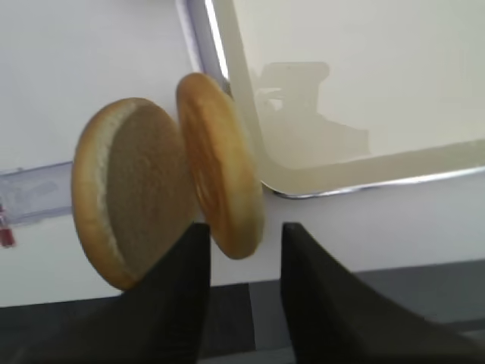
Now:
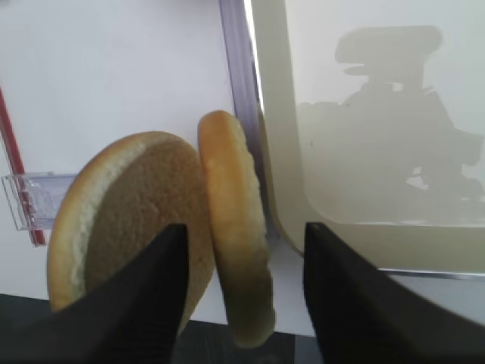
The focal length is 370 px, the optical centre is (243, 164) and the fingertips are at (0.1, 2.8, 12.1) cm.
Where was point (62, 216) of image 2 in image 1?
[81, 155]
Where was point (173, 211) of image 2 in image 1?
[160, 168]
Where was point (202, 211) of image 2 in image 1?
[181, 172]
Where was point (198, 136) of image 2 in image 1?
[178, 98]
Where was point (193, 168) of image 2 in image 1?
[171, 134]
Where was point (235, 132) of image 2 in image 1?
[216, 84]
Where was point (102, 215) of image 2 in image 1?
[113, 156]
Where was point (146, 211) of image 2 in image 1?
[142, 162]
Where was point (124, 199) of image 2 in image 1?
[126, 147]
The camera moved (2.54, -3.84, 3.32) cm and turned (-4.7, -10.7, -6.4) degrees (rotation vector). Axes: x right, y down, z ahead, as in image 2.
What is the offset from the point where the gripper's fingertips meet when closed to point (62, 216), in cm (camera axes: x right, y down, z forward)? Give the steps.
Same point in image 1: (81, 155)
Lens distortion: small
Without the rotation = (81, 155) rotated by (4.7, 10.7, 6.4) degrees = (161, 113)
Parallax in y = 113 - 216 = -103 px
Pixels from centre = 113 - 164 = -51 px
Depth = (focal length * move down - pixels from centre * move ahead) / parallax = (370 * (-3.84) - (-51) * 3.32) / (-103) = (-1420.8 - (-169.32)) / (-103) = -1251.48 / (-103) = 12.2 cm
Right of the camera = (x - centre x) * depth / focal length = (62 - 243) * 12.2 / 370 = -6.0 cm
Down from the camera = (y - centre y) * depth / focal length = (216 - 164) * 12.2 / 370 = 1.7 cm
Offset = (right, down, depth) - fingertips = (-6.0, 1.7, 12.2) - (0.1, 2.8, 12.1) = (-6.1, -1.1, 0.1) cm
Would the fingertips close on that exact spot? no
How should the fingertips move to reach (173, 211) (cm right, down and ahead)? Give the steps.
Same point in image 1: (160, 168)
Lens distortion: small
Without the rotation = (160, 168) rotated by (4.7, 10.7, 6.4) degrees = (232, 133)
Parallax in y = 133 - 211 = -78 px
Pixels from centre = 133 - 164 = -31 px
Depth = (focal length * move down - pixels from centre * move ahead) / parallax = (370 * (-3.84) - (-31) * 3.32) / (-78) = (-1420.8 - (-102.92)) / (-78) = -1317.88 / (-78) = 16.9 cm
Right of the camera = (x - centre x) * depth / focal length = (173 - 243) * 16.9 / 370 = -3.2 cm
Down from the camera = (y - centre y) * depth / focal length = (211 - 164) * 16.9 / 370 = 2.1 cm
Offset = (right, down, depth) - fingertips = (-3.2, 2.1, 16.9) - (0.1, 2.8, 12.1) = (-3.3, -0.7, 4.8) cm
Would the fingertips close on that exact spot? no
